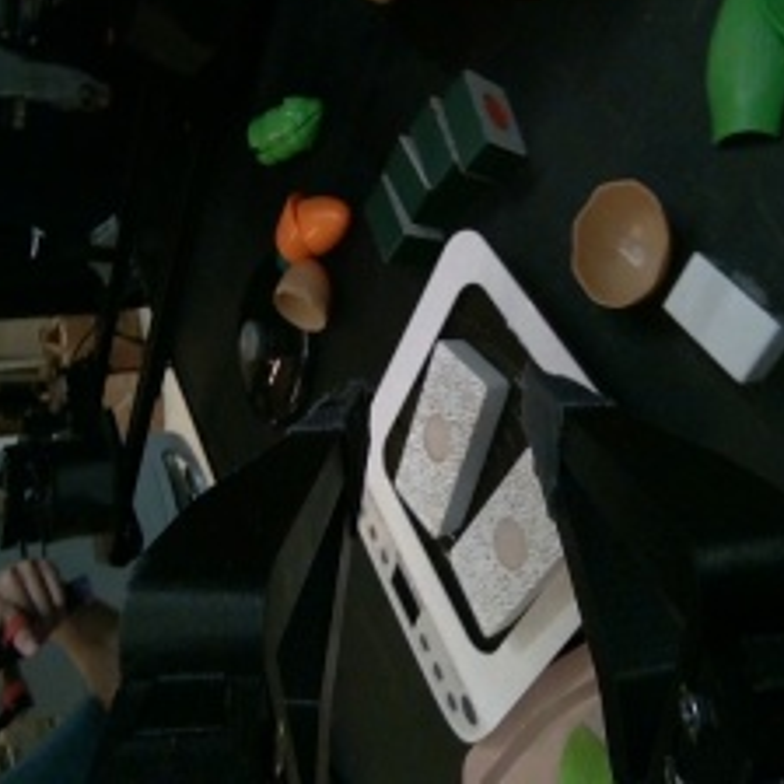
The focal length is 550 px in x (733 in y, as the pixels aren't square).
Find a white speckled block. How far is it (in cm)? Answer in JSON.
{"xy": [460, 400], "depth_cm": 27.7}
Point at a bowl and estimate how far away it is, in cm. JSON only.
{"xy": [621, 239], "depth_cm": 25.9}
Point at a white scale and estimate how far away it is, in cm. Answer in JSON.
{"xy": [474, 687], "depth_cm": 29.7}
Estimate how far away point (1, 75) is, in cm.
24.1
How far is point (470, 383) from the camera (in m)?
0.272
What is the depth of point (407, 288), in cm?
37.8
